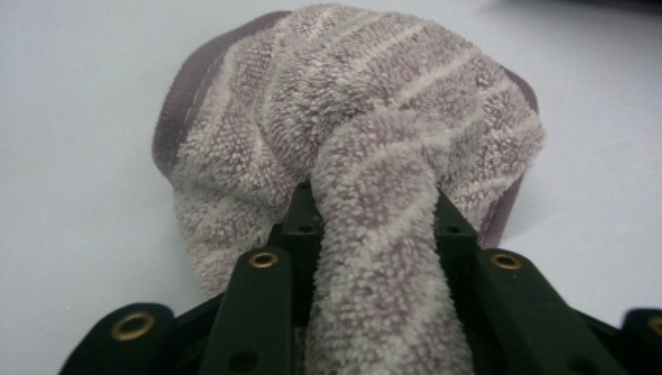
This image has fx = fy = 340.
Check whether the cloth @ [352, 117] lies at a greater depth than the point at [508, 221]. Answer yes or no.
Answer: No.
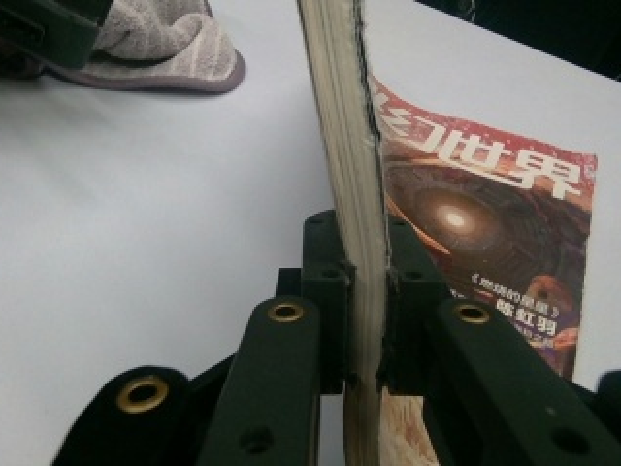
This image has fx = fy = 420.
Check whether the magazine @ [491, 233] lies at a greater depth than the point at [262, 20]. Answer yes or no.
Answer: No.
